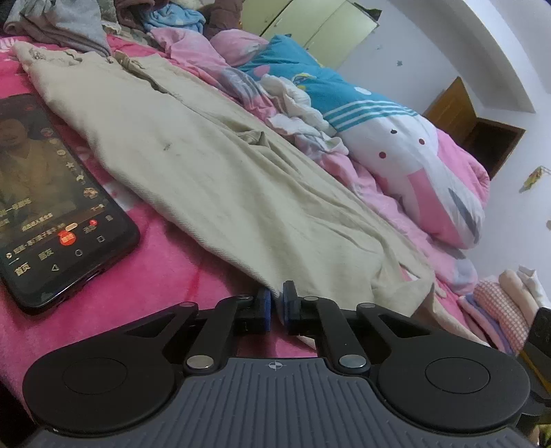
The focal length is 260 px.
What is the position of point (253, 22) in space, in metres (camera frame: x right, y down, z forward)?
(-0.185, -1.623, 1.576)

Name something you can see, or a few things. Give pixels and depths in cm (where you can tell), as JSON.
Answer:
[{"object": "beige garment", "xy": [220, 179], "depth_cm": 20.8}, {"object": "pink bedspread", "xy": [165, 276], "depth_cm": 11.4}, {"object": "lit phone", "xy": [52, 214]}]

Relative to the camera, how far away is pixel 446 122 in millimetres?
2020

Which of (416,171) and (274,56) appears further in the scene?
(274,56)

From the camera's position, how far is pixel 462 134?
82.82 inches

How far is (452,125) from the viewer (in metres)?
2.040

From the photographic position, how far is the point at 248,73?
0.800m

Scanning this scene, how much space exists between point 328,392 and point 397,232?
0.655 m

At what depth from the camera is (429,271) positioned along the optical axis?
23.20 inches

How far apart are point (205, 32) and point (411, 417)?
1184 mm

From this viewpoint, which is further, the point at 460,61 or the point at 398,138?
the point at 460,61

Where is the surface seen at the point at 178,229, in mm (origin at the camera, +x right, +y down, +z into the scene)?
(-56, 2, 140)

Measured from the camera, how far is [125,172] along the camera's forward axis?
12.9 cm

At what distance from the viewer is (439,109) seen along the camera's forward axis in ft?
6.413

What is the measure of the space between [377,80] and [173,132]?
2.532 metres

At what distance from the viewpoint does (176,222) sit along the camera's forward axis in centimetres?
13.2

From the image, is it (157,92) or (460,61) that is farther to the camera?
(460,61)

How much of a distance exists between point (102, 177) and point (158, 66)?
406 millimetres
